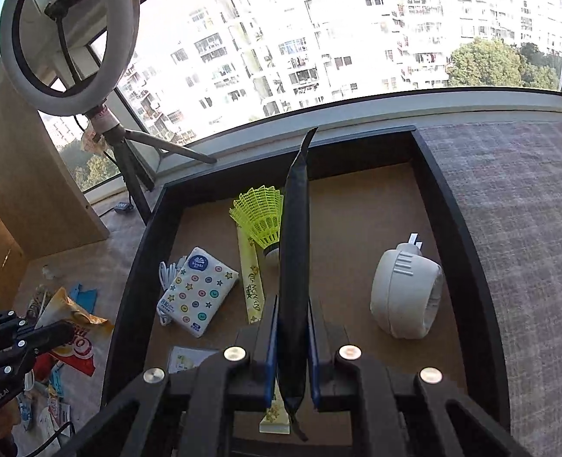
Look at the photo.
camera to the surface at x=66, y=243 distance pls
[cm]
I'd estimate 47.4 cm.

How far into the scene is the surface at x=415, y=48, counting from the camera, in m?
It's 0.295 m away.

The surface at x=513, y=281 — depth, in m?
The camera is 0.171 m from the surface at x=513, y=281.

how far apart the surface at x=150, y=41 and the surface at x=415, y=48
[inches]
My estimate is 15.9 in.

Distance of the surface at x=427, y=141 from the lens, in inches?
About 12.2 in.

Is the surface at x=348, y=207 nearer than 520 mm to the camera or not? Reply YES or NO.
YES

